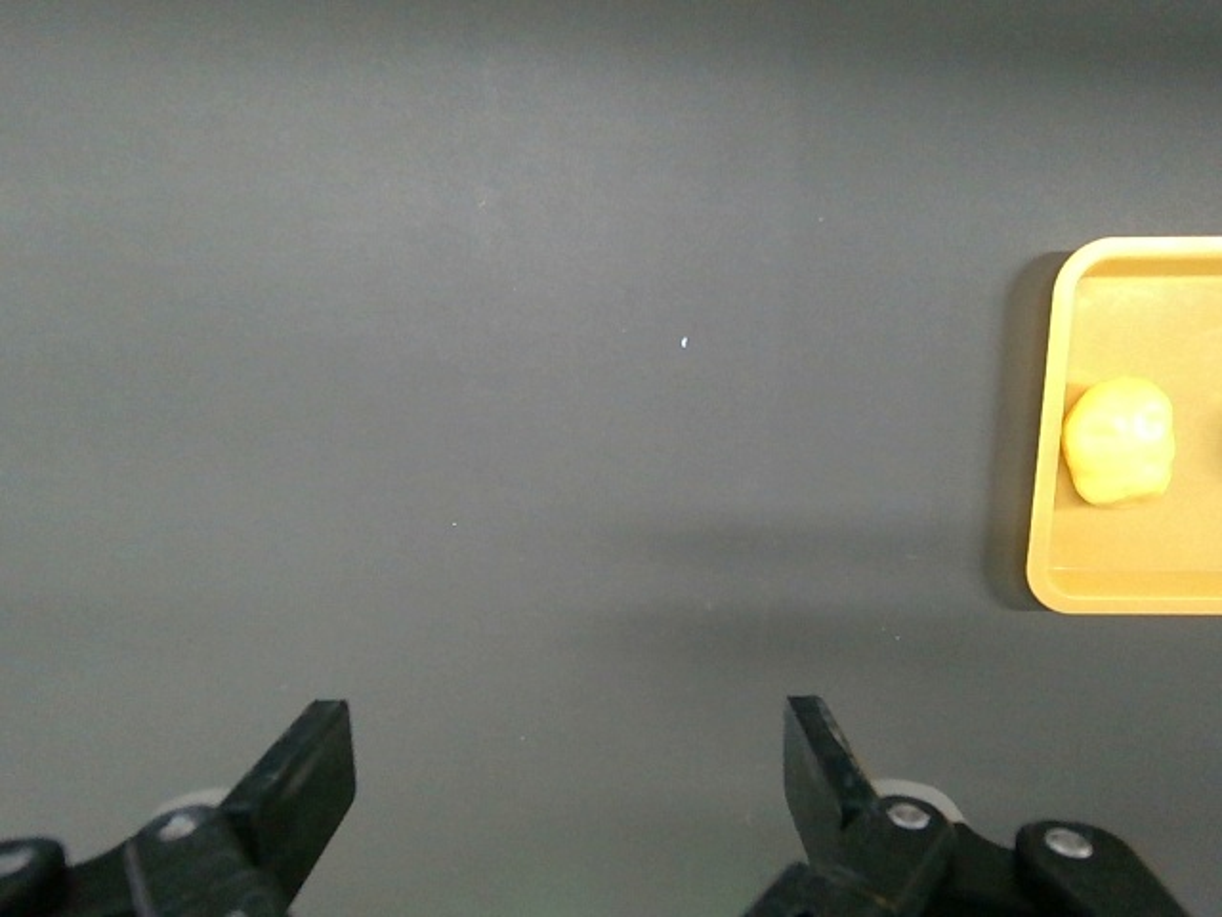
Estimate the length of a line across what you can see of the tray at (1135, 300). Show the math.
Physical size: about 26.2 cm
Edge pixels: (1124, 239), (1124, 612)
Size in the image = 612 - 239 = 373 px
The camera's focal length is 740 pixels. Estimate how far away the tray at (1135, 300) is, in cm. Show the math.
Distance = focal length * physical size / size in the image = 740 * 26.2 / 373 = 52.0 cm
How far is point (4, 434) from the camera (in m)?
0.56
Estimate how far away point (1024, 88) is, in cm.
49.9
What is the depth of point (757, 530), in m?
0.56
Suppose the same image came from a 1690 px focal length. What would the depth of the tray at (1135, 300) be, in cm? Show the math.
Distance = focal length * physical size / size in the image = 1690 * 26.2 / 373 = 118.7 cm
